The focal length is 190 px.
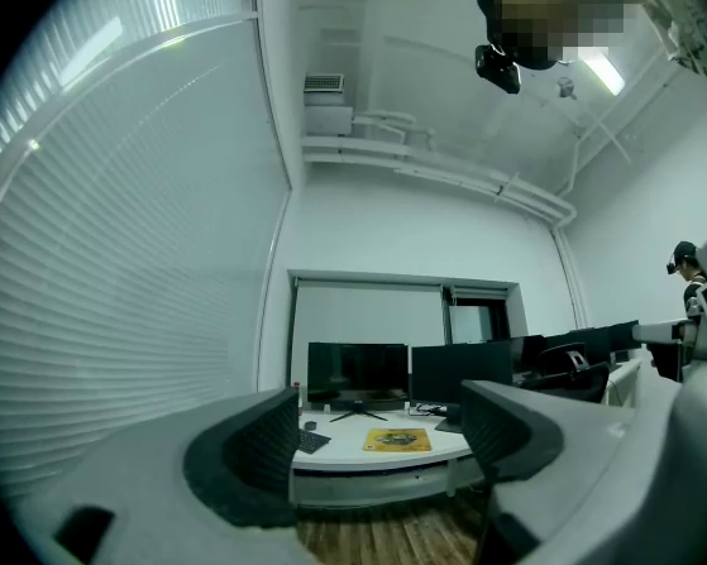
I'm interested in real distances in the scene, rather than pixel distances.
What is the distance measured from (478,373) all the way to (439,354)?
22.4 cm

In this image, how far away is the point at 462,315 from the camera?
1757 mm

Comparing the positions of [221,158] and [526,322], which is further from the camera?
[526,322]

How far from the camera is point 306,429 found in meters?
0.794

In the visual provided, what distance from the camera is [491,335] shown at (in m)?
1.709

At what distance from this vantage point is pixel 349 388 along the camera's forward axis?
1026mm

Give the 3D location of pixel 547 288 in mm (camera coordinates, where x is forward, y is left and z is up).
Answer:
(1491, -2112, -35)

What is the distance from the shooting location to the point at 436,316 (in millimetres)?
1507

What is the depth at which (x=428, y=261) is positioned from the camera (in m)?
1.525

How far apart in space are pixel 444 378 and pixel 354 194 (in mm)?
1701

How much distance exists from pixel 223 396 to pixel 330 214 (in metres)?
1.510

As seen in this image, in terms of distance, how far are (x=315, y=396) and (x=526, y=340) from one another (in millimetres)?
1567

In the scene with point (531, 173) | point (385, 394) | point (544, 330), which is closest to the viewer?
point (385, 394)

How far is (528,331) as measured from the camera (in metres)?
1.309

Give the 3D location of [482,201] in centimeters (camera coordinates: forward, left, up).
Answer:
(186.8, -148.4, 98.4)

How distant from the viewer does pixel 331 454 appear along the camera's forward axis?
577 mm

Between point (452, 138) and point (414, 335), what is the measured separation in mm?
2228

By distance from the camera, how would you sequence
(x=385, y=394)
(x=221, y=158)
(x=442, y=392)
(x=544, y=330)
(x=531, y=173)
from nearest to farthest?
(x=221, y=158)
(x=442, y=392)
(x=385, y=394)
(x=544, y=330)
(x=531, y=173)

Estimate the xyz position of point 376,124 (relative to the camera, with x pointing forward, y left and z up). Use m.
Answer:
(1.422, -0.163, 1.398)

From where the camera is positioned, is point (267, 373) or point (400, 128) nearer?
point (267, 373)

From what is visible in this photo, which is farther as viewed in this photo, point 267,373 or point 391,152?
point 391,152

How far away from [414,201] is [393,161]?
44.2 centimetres

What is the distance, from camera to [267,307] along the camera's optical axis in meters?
1.118
